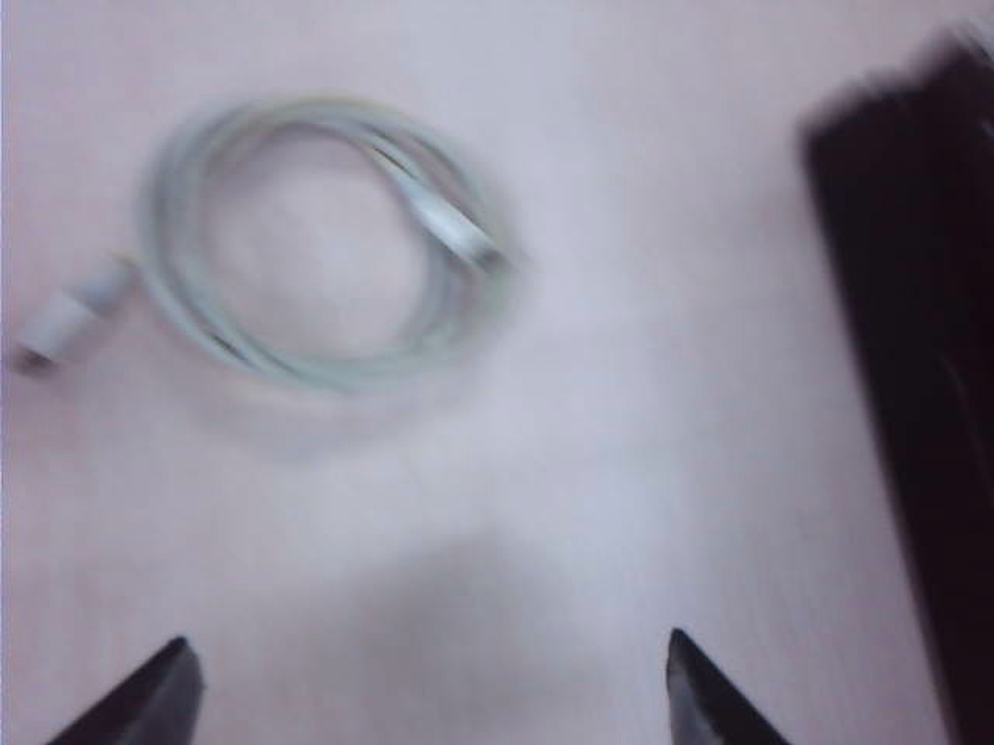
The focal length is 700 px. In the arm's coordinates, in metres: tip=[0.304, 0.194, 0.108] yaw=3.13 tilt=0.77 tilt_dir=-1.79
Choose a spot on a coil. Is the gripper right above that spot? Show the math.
Coil: pixel (319, 239)
Spot straight below the gripper: (410, 587)
Error right in the image ~ -0.027 m
Error up in the image ~ 0.084 m
Image right, in the arm's axes = (cos(yaw), sin(yaw)) = (cos(3.13), sin(3.13)) = (-1.000, 0.012)
Image up, in the arm's axes = (-sin(yaw), cos(yaw)) = (-0.012, -1.000)
Move = error right * image right + error up * image up = -0.027 * (-1.000, 0.012) + 0.084 * (-0.012, -1.000) = (0.026, -0.084) m
New position = tip + move = (0.304, 0.194) + (0.026, -0.084) = (0.330, 0.110) m
Length of the move = sqrt(0.026**2 + (-0.084)**2) = 0.088 m
Lined up (within 0.02 m)? 0.088 >= 0.02, so no
